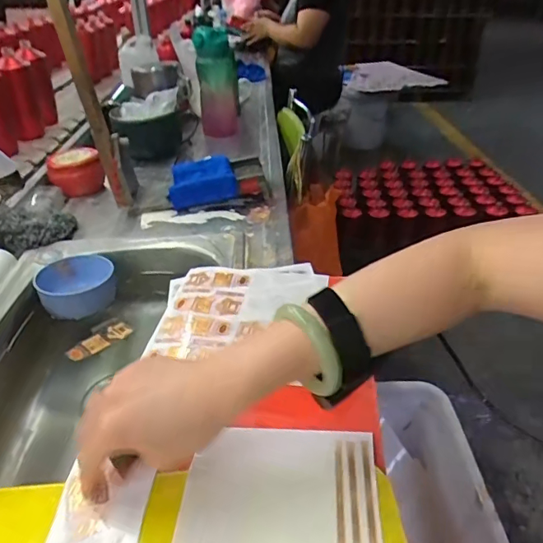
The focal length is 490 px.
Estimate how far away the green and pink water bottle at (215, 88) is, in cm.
115.9
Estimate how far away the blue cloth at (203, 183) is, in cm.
91.7
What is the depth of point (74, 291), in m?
0.703
